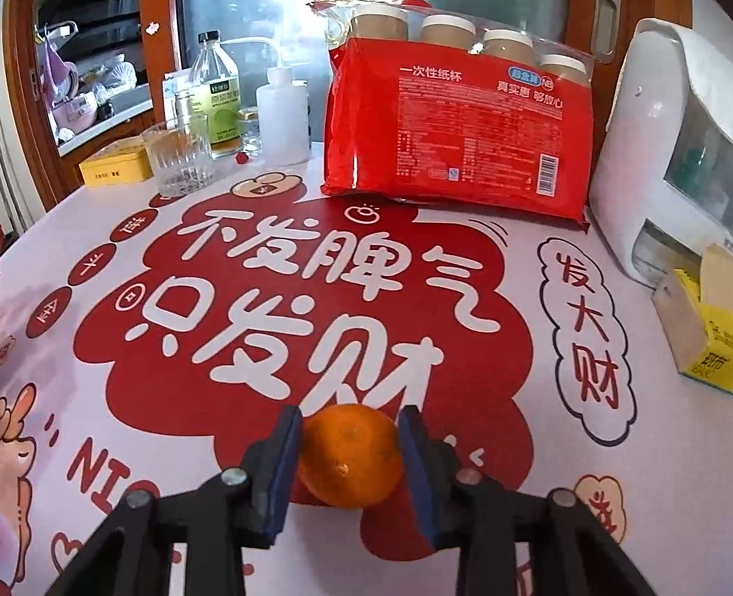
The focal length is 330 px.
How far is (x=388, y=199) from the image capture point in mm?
322

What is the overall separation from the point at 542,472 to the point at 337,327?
0.147 m

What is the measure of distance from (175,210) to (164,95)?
1.041ft

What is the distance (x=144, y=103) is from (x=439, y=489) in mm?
1738

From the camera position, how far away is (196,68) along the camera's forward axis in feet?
1.089

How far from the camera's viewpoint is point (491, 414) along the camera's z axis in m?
0.161

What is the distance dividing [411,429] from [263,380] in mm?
100

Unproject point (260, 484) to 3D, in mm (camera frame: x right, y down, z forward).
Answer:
(-26, 46, 69)

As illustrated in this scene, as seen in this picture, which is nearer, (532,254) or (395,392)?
(395,392)

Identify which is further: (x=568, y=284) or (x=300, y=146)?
(x=300, y=146)

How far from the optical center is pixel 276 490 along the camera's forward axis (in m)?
0.068

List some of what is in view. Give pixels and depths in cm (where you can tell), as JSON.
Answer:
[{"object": "yellow carton", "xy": [718, 342]}, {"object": "yellow tin", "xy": [115, 168], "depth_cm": 36.1}, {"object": "white appliance", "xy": [690, 147]}, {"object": "squeeze bottle", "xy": [287, 120], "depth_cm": 34.6}, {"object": "vinegar bottle", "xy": [216, 98], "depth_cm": 35.2}, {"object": "glass tumbler", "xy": [179, 158]}]

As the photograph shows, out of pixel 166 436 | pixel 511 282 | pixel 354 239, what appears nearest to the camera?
pixel 166 436

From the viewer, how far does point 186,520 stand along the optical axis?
5.6 centimetres

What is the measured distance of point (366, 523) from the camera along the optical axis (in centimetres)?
11.9

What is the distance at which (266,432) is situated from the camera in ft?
0.482

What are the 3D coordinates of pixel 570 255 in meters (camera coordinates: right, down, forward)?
(0.203, -0.046, 0.280)

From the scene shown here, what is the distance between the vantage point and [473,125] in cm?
25.4
